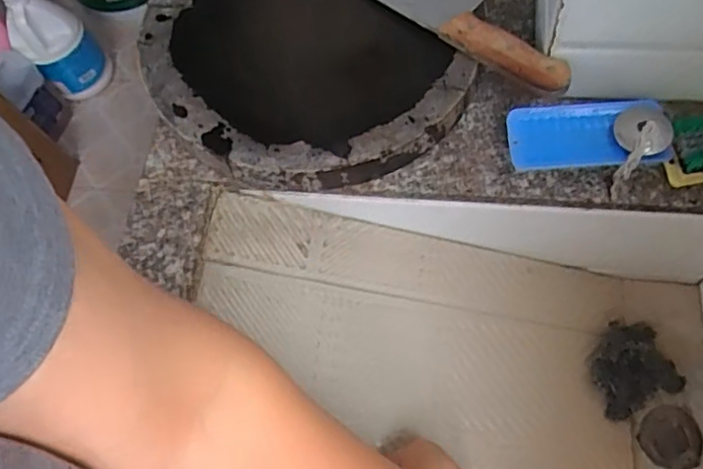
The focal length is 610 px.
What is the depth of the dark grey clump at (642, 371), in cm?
61.4
